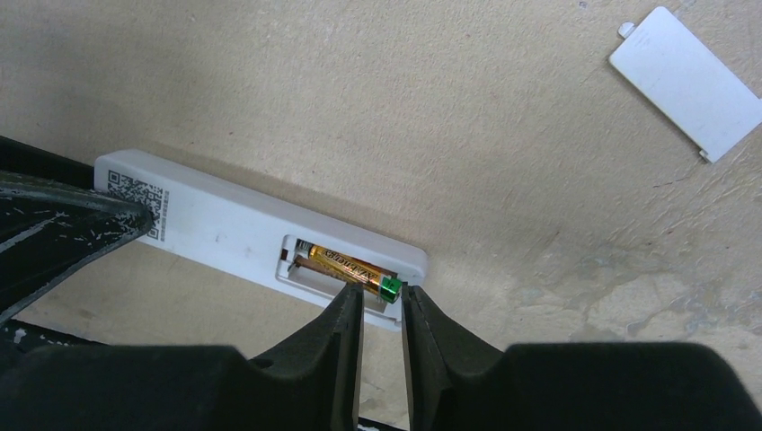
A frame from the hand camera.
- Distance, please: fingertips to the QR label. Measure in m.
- 0.116 m
